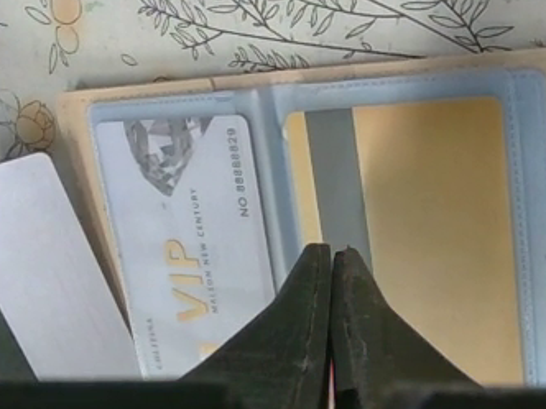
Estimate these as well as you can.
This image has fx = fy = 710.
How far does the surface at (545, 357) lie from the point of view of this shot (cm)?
~16.4 centimeters
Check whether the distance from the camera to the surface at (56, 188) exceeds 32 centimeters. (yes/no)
no
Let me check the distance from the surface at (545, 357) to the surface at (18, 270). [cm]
~15.9 centimeters
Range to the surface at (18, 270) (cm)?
~23.1 centimeters
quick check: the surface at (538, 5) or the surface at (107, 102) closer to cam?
the surface at (538, 5)
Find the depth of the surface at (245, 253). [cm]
~20.1 centimeters
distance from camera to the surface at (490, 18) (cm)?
~15.7 centimeters
